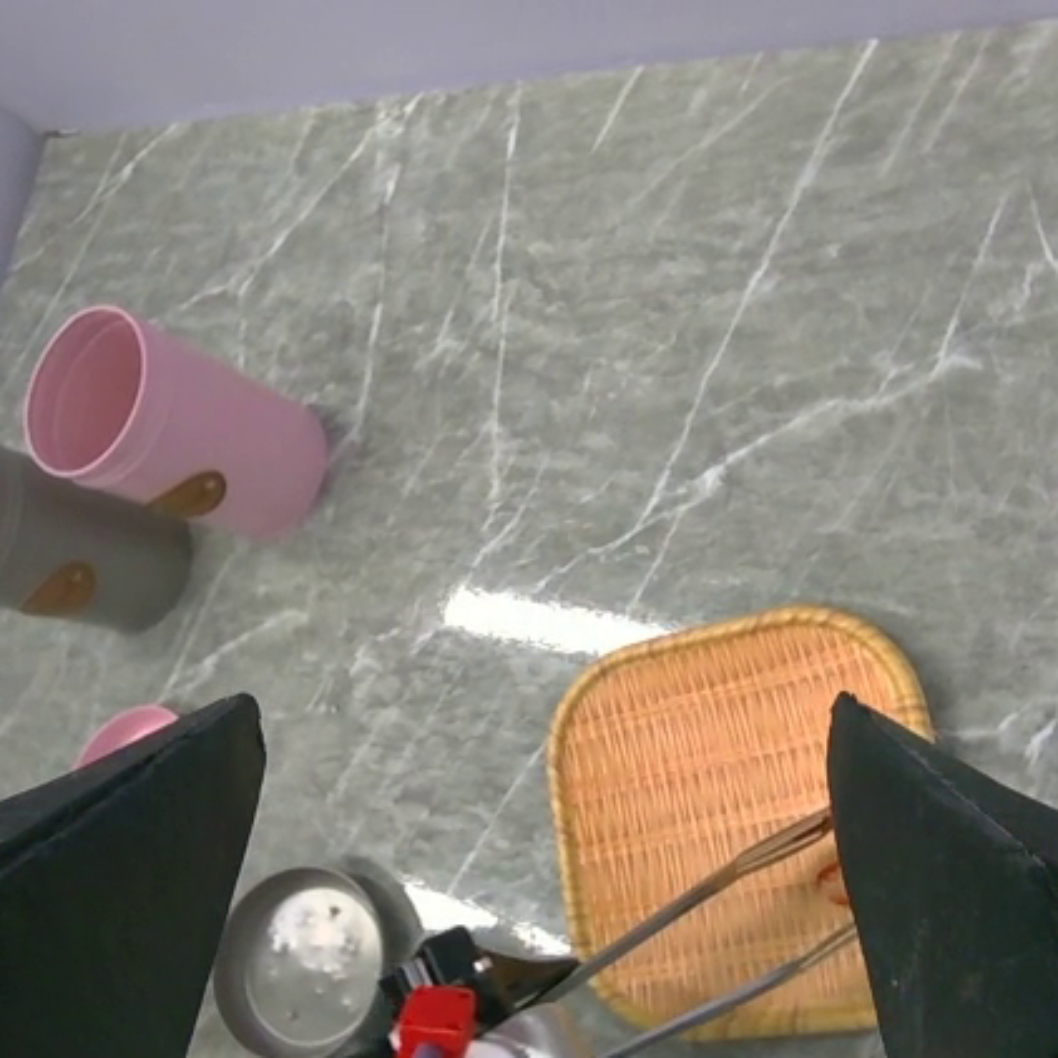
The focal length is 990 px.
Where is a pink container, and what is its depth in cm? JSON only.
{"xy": [134, 415], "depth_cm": 55.2}
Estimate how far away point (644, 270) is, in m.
0.604
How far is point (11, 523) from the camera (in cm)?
60.2
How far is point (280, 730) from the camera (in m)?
0.658
